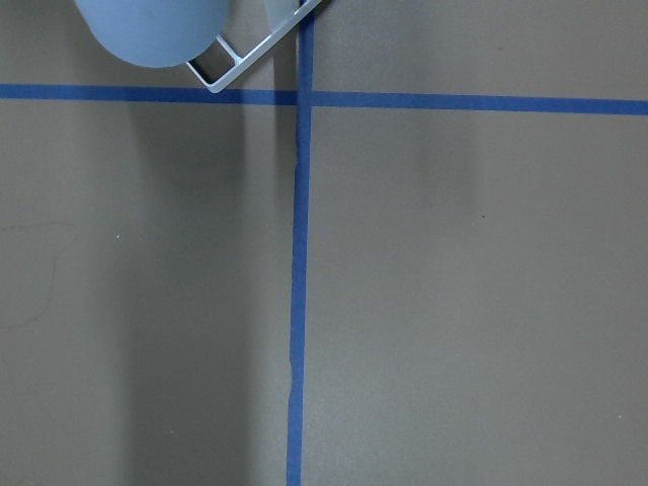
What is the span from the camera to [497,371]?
12.94 inches

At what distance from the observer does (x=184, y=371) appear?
1.071ft

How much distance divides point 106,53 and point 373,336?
26.8cm

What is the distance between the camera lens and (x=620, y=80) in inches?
12.77

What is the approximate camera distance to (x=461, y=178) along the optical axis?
325mm

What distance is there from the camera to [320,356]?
0.327 meters

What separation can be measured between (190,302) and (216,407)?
0.076m

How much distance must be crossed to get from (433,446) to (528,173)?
0.202 m

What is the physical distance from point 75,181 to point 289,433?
9.05 inches

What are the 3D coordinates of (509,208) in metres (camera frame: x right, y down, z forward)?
(0.129, -0.023, 0.326)

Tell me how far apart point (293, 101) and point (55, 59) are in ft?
0.544

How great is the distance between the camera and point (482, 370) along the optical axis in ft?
1.078

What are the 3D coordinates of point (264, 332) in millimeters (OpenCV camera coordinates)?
(-42, 64, 326)

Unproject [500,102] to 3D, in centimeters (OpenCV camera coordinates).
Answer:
(12.2, -9.6, 32.4)

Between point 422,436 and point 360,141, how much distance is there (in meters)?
0.212

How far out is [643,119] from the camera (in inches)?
12.80

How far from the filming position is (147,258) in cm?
32.4

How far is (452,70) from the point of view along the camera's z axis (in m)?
0.323
